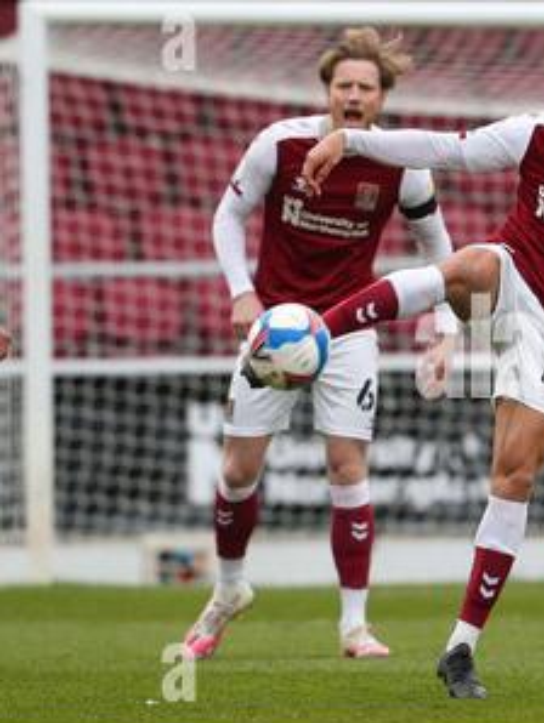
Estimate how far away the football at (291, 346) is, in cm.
732.4
